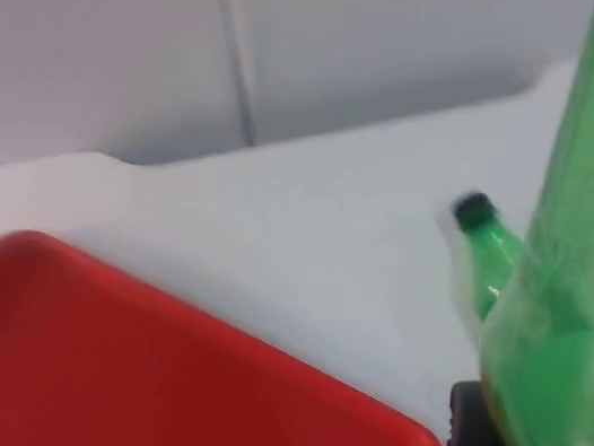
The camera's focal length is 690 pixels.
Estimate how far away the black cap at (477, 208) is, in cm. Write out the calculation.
Real size: about 2.6 cm
Edges: (456, 219), (490, 202)
Size in pixels = sqrt((490 - 456)^2 + (219 - 202)^2) = 38 px
Depth = focal length * real size / size in pixels = 690 * 2.6 / 38 = 47.2 cm
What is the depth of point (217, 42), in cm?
52.0
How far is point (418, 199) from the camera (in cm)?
54.2
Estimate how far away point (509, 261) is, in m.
0.458
